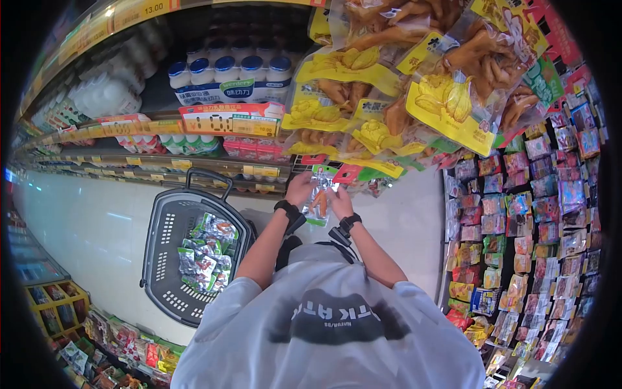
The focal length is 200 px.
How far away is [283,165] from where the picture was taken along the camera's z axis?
631 mm

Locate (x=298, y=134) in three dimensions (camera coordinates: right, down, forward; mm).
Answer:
(-20, -99, 340)

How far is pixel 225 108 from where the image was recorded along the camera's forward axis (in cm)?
29.6

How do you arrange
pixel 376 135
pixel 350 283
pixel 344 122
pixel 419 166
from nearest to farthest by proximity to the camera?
1. pixel 376 135
2. pixel 344 122
3. pixel 350 283
4. pixel 419 166

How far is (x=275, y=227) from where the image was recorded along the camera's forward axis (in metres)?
0.435

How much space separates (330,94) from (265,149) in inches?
13.37

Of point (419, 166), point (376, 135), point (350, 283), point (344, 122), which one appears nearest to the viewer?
point (376, 135)

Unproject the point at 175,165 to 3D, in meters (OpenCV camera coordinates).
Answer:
(-0.472, -0.090, 0.578)

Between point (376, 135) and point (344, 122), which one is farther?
point (344, 122)

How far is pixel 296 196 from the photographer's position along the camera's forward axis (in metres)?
0.500

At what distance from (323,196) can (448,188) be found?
1546 millimetres

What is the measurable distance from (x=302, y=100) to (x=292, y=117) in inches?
1.31

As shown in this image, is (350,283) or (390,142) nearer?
(390,142)

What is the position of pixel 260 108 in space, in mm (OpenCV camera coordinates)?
(-84, -140, 310)

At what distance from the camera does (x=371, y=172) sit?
1.783 ft

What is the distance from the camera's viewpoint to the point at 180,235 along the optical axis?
0.736m

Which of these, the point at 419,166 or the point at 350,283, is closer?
the point at 350,283

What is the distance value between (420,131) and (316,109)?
17.6cm

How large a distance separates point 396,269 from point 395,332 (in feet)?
0.688

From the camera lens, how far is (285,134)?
0.353 metres

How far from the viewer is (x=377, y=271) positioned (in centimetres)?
40.0

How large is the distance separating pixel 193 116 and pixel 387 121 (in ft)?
1.068

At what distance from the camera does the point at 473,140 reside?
0.186 m
